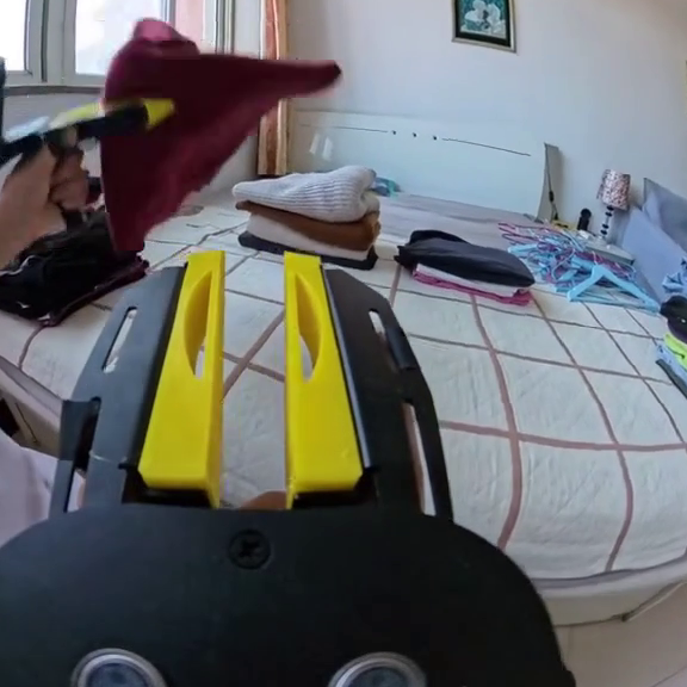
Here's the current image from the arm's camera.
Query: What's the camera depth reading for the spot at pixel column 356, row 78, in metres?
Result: roughly 1.82 m
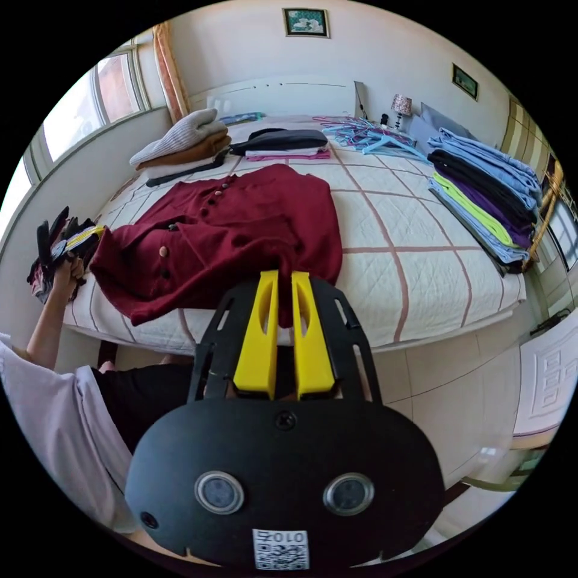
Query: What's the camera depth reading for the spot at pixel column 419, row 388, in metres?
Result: roughly 0.59 m
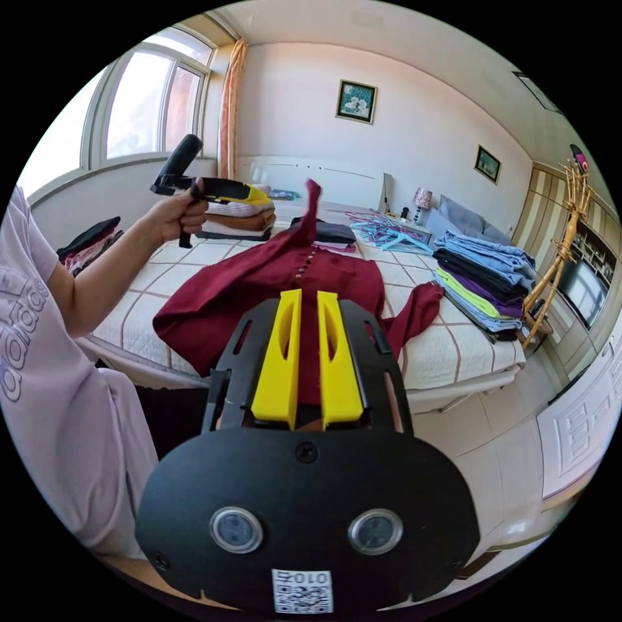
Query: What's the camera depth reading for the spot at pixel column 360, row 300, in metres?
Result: roughly 0.44 m
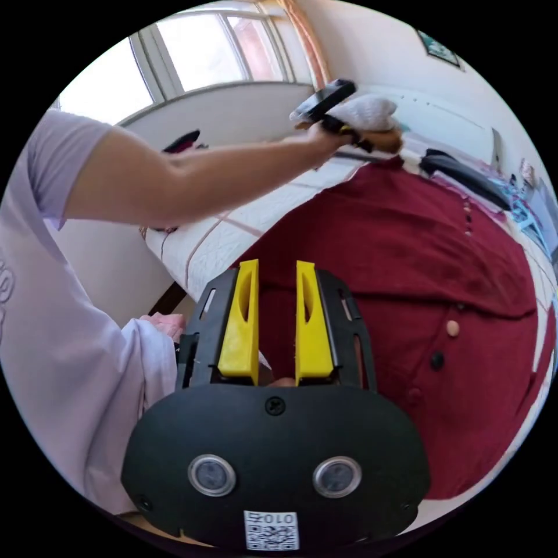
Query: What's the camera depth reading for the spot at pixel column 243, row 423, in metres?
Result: roughly 0.04 m
